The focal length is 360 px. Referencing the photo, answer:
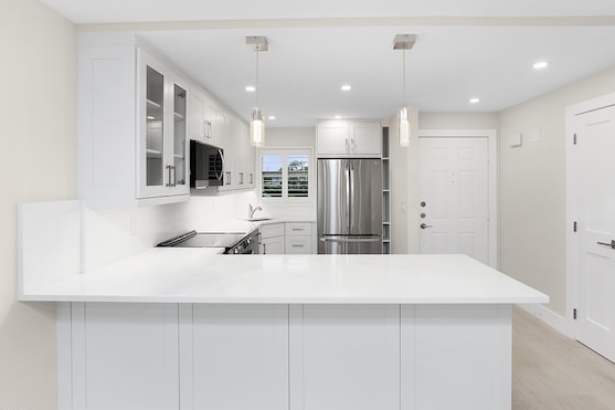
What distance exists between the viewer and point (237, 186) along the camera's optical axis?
4.40m

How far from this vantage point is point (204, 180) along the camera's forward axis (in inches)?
121

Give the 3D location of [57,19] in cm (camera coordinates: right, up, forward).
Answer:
(-139, 103, 197)

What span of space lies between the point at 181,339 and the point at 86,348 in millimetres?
521

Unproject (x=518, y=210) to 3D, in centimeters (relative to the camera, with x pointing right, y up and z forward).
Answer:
(247, -6, 424)

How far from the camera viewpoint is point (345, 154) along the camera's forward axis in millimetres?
4972

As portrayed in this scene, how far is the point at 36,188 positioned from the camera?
6.04ft

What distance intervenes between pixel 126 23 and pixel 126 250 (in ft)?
4.97

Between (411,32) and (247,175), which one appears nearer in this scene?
(411,32)

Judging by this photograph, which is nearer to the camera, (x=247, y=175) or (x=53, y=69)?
(x=53, y=69)

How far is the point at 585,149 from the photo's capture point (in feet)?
10.3

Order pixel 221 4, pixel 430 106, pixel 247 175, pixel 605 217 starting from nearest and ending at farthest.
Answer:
pixel 221 4 → pixel 605 217 → pixel 430 106 → pixel 247 175

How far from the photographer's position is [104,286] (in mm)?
1868

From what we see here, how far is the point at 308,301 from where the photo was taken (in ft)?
5.59

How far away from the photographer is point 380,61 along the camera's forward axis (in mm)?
2636

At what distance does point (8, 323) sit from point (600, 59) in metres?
4.03

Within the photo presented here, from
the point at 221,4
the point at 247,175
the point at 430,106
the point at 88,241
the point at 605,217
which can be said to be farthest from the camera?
the point at 247,175

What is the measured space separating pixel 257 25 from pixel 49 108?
122cm

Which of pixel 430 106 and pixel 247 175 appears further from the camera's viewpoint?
pixel 247 175

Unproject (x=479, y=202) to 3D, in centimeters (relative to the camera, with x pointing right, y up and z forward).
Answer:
(223, 3, 469)

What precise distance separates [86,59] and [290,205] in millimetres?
3909

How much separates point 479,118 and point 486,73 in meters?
1.84

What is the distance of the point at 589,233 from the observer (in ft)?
10.4
